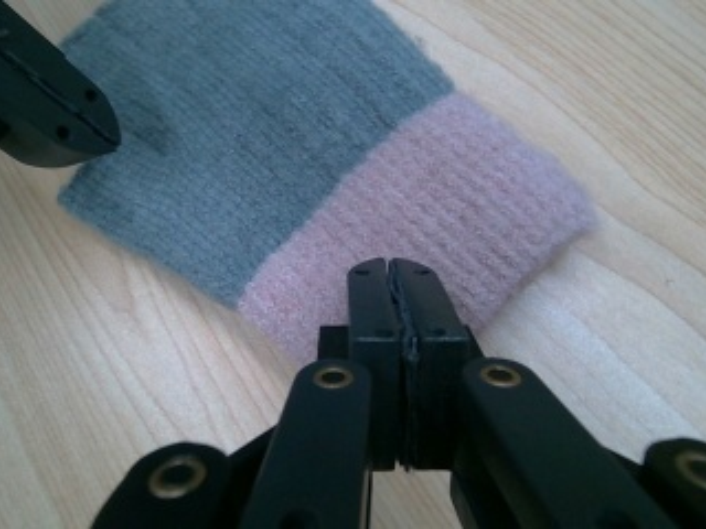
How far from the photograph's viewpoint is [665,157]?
136 mm

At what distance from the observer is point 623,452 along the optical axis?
11.3 cm

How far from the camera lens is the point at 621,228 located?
131mm

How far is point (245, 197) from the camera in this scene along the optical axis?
0.133 metres

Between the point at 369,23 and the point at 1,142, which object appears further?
the point at 369,23

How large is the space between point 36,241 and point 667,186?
0.590 feet

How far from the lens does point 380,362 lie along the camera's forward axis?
0.241 feet

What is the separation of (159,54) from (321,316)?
102 millimetres

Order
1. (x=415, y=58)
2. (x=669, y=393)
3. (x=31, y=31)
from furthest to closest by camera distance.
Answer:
1. (x=415, y=58)
2. (x=669, y=393)
3. (x=31, y=31)

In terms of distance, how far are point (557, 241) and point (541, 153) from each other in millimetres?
27

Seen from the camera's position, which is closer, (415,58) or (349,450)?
(349,450)

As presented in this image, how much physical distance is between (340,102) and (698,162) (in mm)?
103

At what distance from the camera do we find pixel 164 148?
0.451ft

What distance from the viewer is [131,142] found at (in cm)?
13.8

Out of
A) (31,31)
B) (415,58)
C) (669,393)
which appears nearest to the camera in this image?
(31,31)

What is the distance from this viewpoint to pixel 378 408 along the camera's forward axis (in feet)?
0.243

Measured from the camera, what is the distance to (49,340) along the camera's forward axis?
12.8 centimetres

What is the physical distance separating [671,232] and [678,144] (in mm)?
28

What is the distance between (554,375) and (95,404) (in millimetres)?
116

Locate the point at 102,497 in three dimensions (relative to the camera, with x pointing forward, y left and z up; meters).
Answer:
(0.115, 0.061, -0.057)

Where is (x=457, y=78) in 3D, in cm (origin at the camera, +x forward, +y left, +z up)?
(14.8, -3.2, 5.8)

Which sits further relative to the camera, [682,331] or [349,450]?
[682,331]

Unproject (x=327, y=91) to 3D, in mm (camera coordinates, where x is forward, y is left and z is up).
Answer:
(140, 7, 51)
